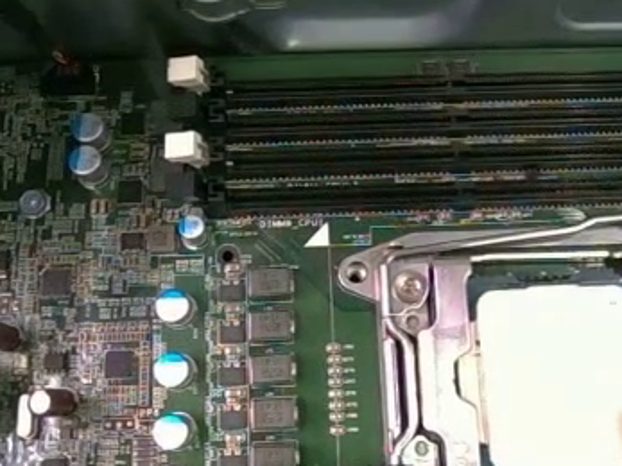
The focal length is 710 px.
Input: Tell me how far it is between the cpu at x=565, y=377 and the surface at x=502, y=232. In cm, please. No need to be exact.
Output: 4 centimeters.
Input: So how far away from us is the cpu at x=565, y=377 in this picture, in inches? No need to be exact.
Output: 7 inches.
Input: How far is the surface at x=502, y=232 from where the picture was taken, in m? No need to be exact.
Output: 0.18 meters.
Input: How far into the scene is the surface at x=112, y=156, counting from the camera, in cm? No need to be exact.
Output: 19 centimeters.
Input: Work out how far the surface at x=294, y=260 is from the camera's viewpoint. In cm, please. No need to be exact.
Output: 18 centimeters.
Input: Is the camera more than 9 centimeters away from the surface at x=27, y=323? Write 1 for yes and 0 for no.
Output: 1
